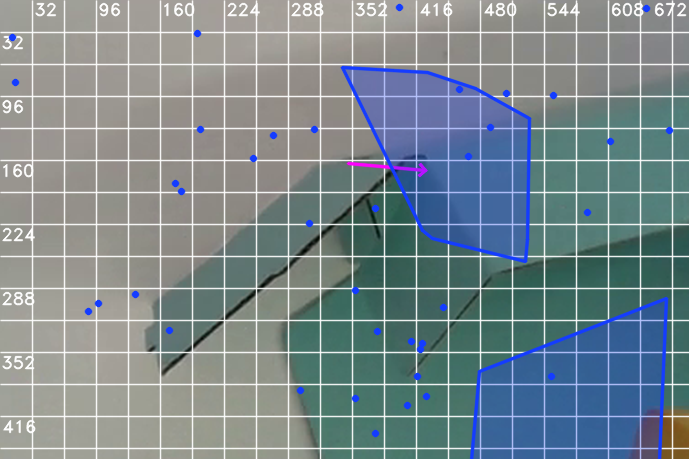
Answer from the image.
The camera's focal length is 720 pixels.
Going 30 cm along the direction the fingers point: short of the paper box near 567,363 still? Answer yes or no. No
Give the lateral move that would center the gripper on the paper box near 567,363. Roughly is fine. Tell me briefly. Maybe 11 cm to the right.
